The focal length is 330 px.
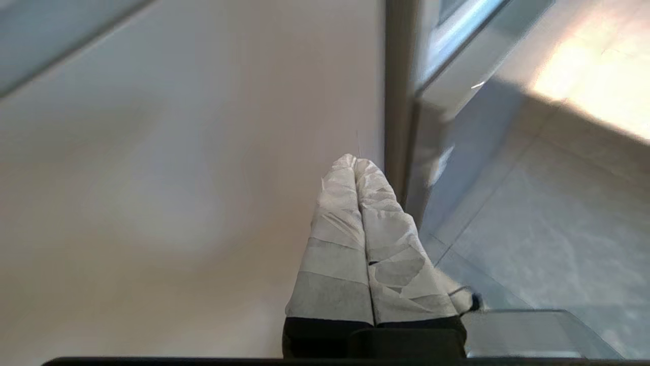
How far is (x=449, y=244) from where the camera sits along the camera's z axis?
1.221m

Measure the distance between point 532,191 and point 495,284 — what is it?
15.05 inches

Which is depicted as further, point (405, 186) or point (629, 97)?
point (629, 97)

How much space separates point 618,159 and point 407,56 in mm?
1211

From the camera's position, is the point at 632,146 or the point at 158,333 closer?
the point at 158,333

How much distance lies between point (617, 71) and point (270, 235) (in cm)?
163.5

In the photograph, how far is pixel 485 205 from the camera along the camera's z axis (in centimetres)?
124.2

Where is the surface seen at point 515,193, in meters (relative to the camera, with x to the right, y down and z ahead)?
(0.712, 0.022, 1.232)

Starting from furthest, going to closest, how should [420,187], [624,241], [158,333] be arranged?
[624,241] > [420,187] > [158,333]

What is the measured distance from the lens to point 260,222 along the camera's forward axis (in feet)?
1.367

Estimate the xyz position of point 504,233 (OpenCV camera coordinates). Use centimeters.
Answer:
(64.6, 16.5, 119.1)

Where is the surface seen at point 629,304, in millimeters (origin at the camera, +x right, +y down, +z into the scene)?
(928, 356, 1001)

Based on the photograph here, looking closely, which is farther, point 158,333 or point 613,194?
point 613,194

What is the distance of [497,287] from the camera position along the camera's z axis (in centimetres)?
111.1

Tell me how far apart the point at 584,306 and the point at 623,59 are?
104.1 cm

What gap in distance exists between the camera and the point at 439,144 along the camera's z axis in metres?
0.511

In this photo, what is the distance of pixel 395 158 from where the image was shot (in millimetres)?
615

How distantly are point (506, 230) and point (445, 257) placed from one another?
238 millimetres

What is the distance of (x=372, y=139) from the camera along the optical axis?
0.546 m

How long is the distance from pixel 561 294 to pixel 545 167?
1.512 feet

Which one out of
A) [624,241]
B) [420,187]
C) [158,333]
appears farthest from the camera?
[624,241]

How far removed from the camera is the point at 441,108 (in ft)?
1.507

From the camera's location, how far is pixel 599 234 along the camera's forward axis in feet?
3.608
